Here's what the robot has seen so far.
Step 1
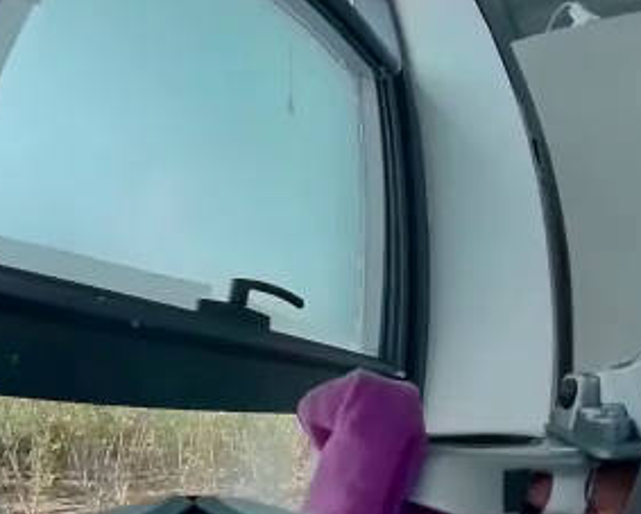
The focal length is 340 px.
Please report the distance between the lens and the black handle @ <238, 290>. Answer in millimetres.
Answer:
428
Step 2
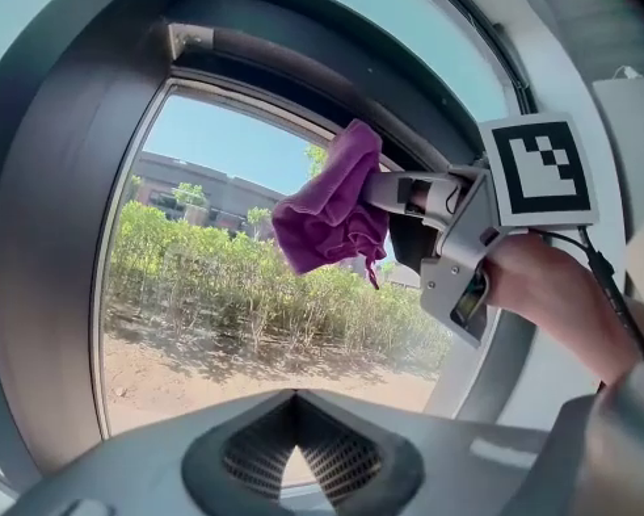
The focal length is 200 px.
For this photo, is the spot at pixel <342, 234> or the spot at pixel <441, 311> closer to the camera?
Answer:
spot at pixel <441, 311>
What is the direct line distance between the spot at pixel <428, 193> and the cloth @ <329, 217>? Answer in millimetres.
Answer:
79
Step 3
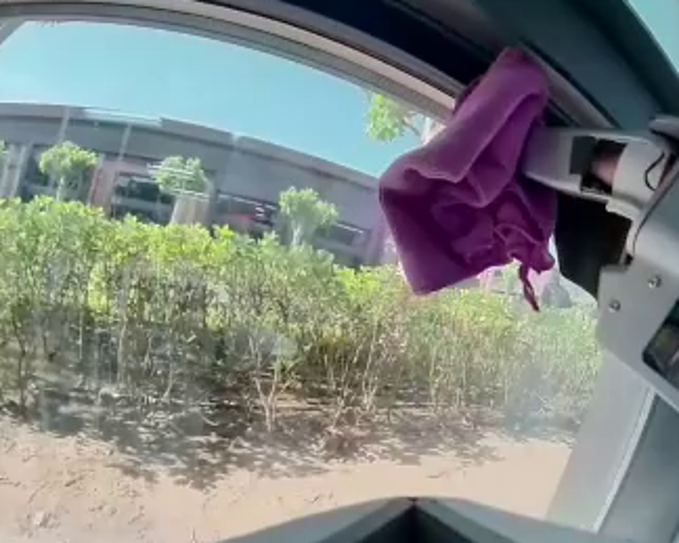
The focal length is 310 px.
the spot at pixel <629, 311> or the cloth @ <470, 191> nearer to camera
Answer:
spot at pixel <629, 311>
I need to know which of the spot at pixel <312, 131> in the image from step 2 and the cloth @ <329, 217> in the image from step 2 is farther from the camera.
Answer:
spot at pixel <312, 131> in the image from step 2
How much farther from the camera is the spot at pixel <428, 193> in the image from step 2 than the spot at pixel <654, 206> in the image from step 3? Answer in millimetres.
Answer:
54
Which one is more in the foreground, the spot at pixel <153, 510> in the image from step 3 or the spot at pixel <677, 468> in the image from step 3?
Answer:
spot at pixel <677, 468> in the image from step 3
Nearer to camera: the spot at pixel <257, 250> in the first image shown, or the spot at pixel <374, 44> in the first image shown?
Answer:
spot at pixel <257, 250> in the first image shown
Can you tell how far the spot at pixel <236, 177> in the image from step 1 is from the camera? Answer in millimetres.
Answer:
492
